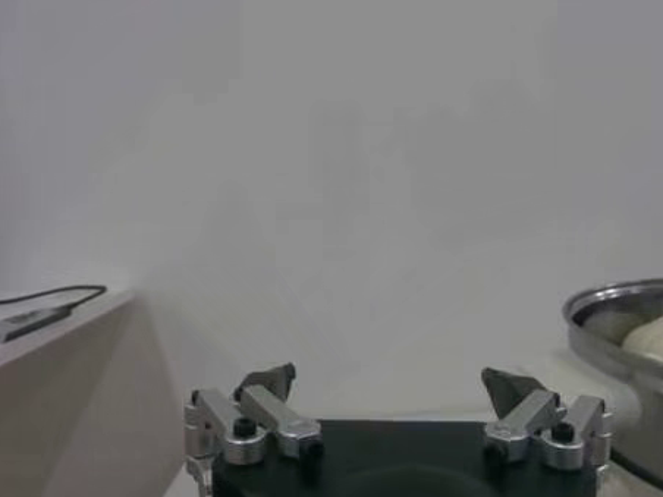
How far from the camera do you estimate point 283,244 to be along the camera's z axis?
64.8cm

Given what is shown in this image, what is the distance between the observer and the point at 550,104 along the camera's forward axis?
591 millimetres

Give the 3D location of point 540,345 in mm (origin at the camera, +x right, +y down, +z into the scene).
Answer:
(288, 133, 638)

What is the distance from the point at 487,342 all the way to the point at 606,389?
376mm

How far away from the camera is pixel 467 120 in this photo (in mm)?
604

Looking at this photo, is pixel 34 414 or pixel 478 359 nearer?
pixel 478 359

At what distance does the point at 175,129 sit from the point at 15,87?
8.22 inches

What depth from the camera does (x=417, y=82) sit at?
1.977 ft

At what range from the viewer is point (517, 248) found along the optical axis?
62.2 cm

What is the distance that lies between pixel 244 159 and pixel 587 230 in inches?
18.09

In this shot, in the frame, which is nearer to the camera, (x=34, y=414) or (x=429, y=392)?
(x=429, y=392)

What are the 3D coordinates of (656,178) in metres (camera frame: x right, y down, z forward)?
(0.423, -0.092, 0.592)

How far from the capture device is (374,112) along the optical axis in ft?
2.010

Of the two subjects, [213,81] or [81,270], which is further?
[81,270]

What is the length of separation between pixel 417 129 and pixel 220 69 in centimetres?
25.9

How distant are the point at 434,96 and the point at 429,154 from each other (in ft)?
0.239

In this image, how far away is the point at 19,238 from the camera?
67.7cm

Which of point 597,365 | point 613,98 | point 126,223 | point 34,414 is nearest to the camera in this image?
point 597,365

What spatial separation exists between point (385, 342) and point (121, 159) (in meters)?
0.423

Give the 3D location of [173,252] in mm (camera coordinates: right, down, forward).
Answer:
(-209, 6, 663)

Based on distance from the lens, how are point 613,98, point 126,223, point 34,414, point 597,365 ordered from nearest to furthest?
1. point 597,365
2. point 613,98
3. point 126,223
4. point 34,414

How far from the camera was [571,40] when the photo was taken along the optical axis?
0.577 m

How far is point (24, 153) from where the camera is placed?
660mm
